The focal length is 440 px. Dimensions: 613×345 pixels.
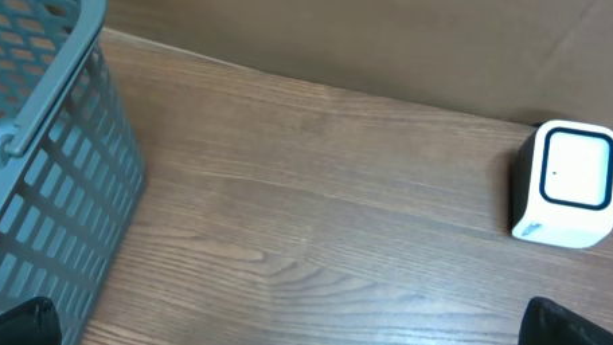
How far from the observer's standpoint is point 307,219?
0.539 m

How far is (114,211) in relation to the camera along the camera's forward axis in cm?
45.7

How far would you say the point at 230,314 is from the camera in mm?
487

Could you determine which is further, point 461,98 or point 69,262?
point 461,98

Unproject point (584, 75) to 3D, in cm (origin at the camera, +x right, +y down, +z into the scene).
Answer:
(31.4, -11.0, 50.8)

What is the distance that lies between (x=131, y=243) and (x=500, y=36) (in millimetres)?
489

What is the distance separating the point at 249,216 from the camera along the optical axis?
21.19 inches

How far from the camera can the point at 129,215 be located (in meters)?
0.512

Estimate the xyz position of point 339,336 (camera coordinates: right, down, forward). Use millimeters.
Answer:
(35, 179, 480)

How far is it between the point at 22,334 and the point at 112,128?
0.358 m

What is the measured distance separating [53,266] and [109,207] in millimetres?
98

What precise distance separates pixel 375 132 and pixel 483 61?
156 millimetres

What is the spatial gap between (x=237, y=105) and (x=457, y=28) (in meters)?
0.299

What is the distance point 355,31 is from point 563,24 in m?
0.221

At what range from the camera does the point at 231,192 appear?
552 millimetres

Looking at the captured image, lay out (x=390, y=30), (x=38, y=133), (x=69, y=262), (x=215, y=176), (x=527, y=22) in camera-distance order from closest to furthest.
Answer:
(x=38, y=133), (x=69, y=262), (x=527, y=22), (x=390, y=30), (x=215, y=176)

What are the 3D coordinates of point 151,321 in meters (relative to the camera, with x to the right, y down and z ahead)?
(-0.175, 0.168, 0.481)

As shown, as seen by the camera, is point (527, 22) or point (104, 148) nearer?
point (104, 148)

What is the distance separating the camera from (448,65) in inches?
21.53

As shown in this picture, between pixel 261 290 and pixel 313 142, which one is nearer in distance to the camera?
pixel 261 290

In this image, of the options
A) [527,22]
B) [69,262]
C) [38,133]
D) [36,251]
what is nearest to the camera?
[38,133]

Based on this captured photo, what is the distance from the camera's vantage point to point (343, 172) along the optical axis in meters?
0.568

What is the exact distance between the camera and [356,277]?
1.670ft
